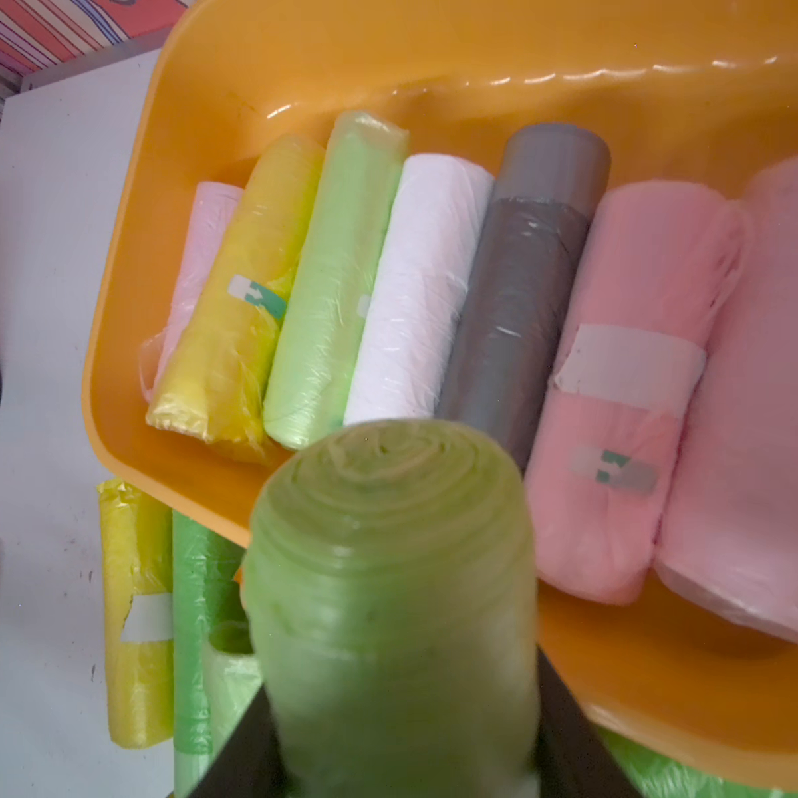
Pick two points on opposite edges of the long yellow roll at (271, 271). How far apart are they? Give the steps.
Physical size ≈ 15.1 cm
Endpoints: (205, 440), (320, 146)
Apparent size = sqrt((320 - 205)^2 + (440 - 146)^2) = 316 px
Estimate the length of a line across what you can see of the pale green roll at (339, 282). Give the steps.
Physical size ≈ 3.9 cm
Endpoints: (296, 273), (371, 290)
Apparent size = sqrt((371 - 296)^2 + (290 - 273)^2) = 77 px
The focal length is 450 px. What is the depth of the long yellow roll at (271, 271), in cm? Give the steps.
Depth = focal length * physical size / apparent size = 450 * 15.1 / 316 = 21.5 cm
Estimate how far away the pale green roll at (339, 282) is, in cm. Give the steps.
Depth = focal length * physical size / apparent size = 450 * 3.9 / 77 = 22.8 cm
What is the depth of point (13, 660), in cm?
38.0
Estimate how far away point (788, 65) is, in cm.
17.5
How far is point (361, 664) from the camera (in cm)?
6.3
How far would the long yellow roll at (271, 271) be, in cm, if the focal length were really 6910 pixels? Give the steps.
Depth = focal length * physical size / apparent size = 6910 * 15.1 / 316 = 330.2 cm
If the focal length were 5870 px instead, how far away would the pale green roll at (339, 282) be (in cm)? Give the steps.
Depth = focal length * physical size / apparent size = 5870 * 3.9 / 77 = 297.3 cm
